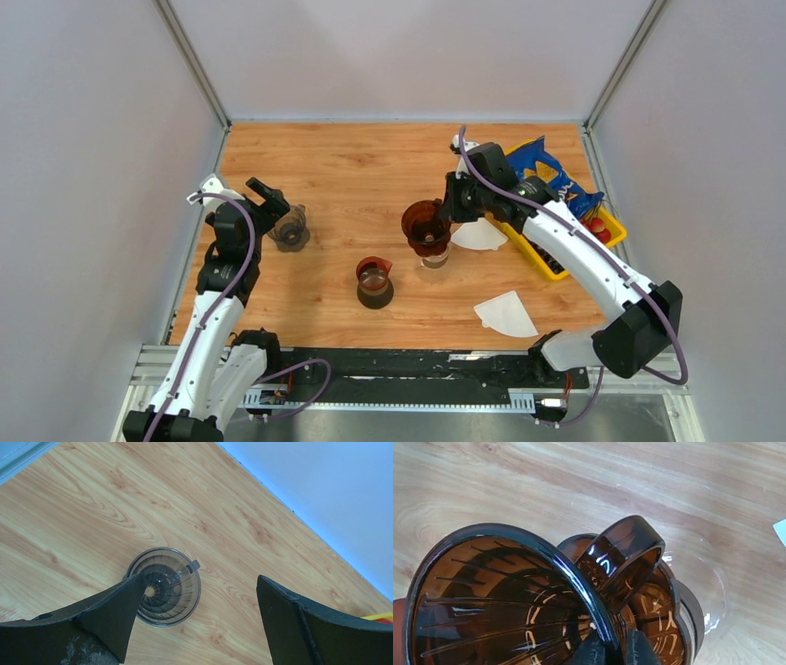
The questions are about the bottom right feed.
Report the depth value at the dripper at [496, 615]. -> 18.1 centimetres
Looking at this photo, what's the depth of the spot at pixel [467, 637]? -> 17.6 centimetres
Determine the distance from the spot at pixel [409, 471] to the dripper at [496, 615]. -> 31.2 centimetres
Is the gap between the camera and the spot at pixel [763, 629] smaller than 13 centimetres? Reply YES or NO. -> NO
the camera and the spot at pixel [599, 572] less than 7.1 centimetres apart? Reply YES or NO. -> NO
